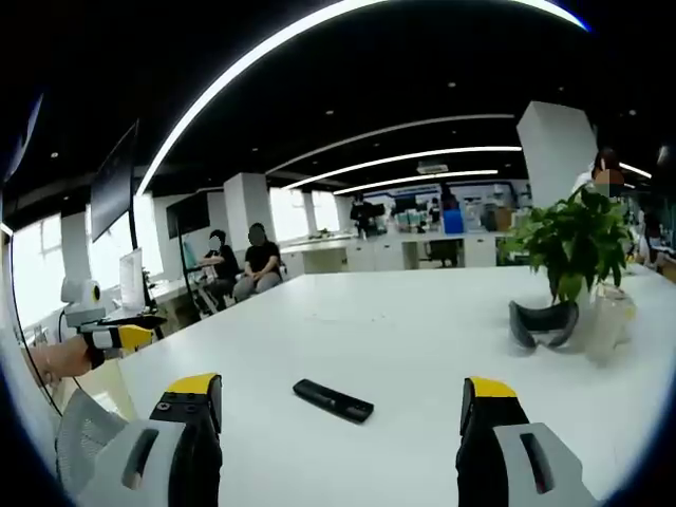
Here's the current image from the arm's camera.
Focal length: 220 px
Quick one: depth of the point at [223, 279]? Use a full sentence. In this image, the depth of the point at [223, 279] is roughly 2.354 meters.
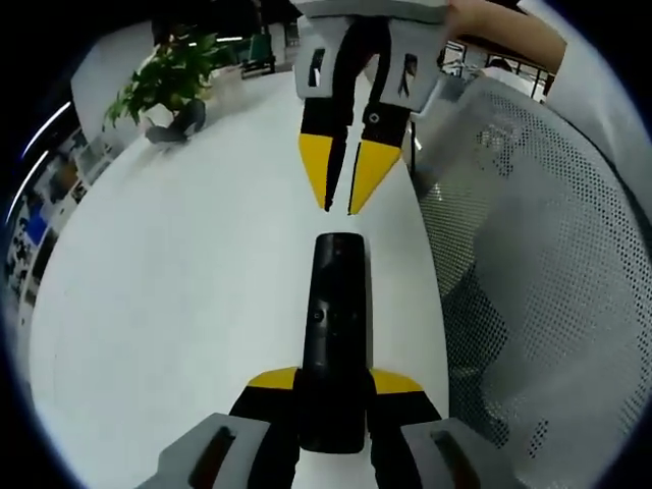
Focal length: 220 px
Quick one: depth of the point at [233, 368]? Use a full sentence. In this image, the depth of the point at [233, 368] is roughly 0.123 meters.
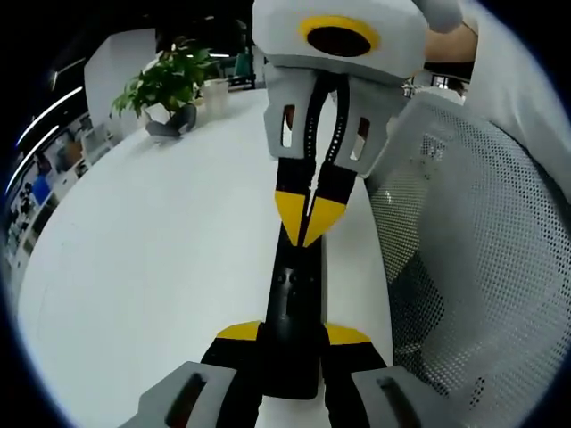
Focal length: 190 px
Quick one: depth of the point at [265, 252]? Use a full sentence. In this image, the depth of the point at [265, 252] is roughly 0.169 meters.
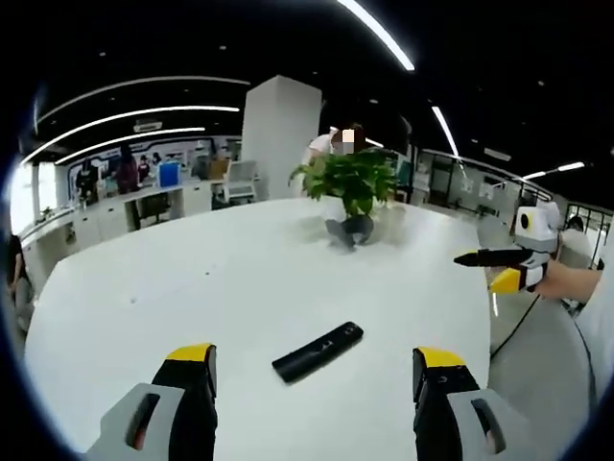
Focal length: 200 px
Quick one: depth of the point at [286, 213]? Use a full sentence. In this image, the depth of the point at [286, 213] is roughly 0.946 meters.
